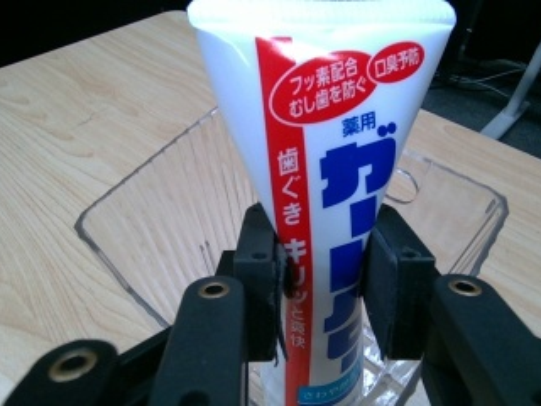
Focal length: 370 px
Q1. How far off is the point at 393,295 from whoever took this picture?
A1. 7.3 cm.

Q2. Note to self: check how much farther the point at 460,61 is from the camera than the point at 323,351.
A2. 162.5 cm.

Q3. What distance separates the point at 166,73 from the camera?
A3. 39.8 cm.

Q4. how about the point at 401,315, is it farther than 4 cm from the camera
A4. Yes.

